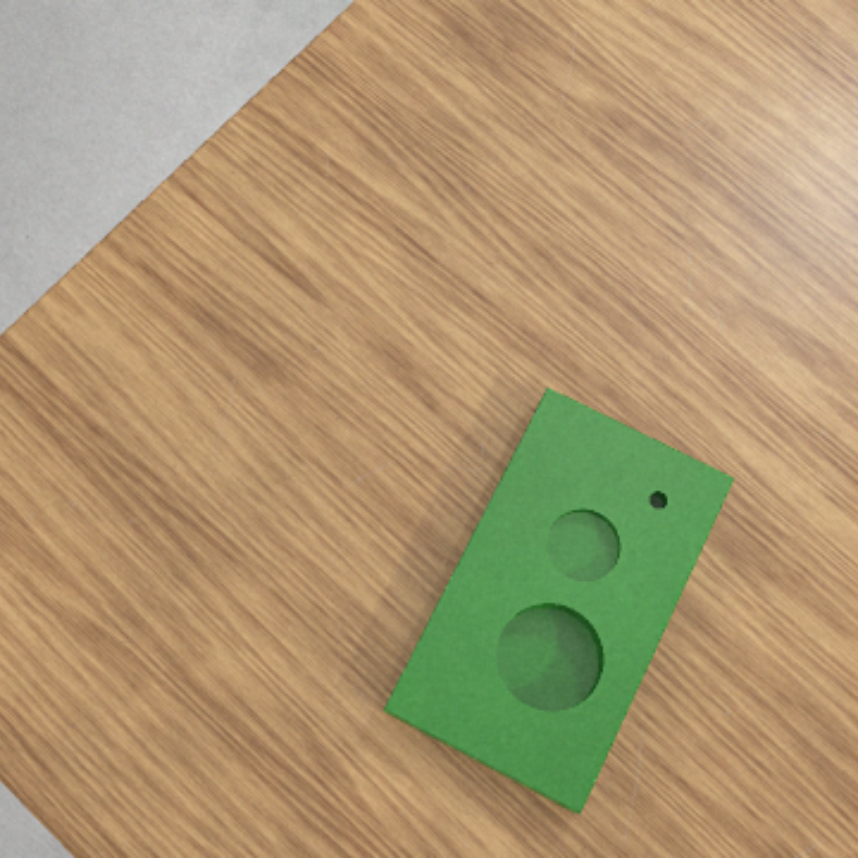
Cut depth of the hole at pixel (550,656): 11 mm
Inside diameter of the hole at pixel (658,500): 7 mm
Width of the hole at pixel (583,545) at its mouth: 26 mm
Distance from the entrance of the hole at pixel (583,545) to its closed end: 5 mm
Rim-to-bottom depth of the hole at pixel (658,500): 7 mm
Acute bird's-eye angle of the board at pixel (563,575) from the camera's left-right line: 63°
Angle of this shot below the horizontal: 74°
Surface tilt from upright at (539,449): 90°
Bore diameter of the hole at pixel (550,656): 38 mm
